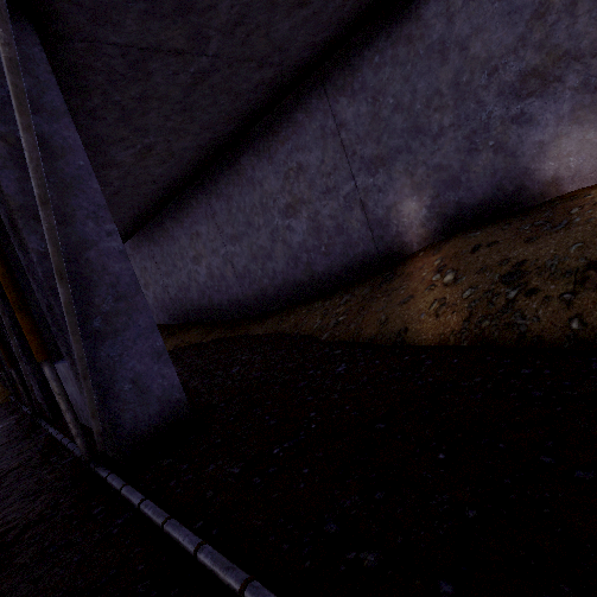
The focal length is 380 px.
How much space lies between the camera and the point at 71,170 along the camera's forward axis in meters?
3.03

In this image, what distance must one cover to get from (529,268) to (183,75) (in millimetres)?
4280

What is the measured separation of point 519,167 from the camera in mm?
4015

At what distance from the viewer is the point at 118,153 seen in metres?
6.05

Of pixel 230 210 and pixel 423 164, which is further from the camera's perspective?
pixel 230 210

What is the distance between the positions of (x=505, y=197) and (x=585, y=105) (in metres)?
1.07

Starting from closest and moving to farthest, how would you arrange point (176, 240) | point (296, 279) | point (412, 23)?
point (412, 23)
point (296, 279)
point (176, 240)

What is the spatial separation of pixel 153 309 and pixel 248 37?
10425mm

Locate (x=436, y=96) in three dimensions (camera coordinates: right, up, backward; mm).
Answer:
(1627, 2372, -4411)

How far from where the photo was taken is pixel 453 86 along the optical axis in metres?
4.24

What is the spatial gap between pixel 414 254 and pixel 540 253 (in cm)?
230

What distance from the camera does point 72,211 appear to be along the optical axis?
2.99 meters

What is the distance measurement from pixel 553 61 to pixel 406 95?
1.59 m

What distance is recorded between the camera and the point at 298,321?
20.7 ft

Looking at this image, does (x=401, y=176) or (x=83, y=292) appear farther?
(x=401, y=176)

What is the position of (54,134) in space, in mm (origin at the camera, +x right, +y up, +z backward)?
(-1840, 1242, -2990)

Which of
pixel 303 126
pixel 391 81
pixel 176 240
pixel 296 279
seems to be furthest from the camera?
pixel 176 240

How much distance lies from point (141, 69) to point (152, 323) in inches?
113

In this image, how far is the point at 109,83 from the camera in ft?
14.0

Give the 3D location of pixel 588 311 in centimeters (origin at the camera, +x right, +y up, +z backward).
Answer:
(178, -8, -224)

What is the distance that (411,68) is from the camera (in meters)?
4.52

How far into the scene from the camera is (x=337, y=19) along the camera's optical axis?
4.44 meters

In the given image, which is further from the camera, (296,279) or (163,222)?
(163,222)
